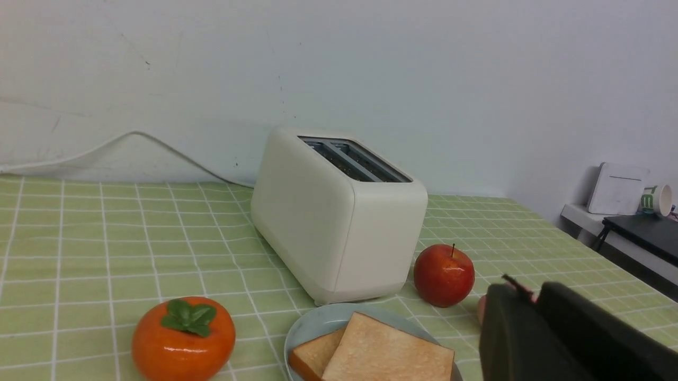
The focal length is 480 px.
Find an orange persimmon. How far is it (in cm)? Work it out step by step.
Position in the image: (184, 331)
Edge pixels: (132, 338), (235, 338)
Span in pixels = 235 − 132 = 103 px
Actual span ≈ 8.5 cm
Distance = focal length × actual span / span in pixels = 480 × 8.5 / 103 = 39.6 cm
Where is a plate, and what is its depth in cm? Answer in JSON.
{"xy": [326, 318], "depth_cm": 54.7}
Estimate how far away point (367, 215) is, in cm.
52.0
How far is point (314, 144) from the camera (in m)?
0.636
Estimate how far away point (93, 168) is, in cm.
74.7
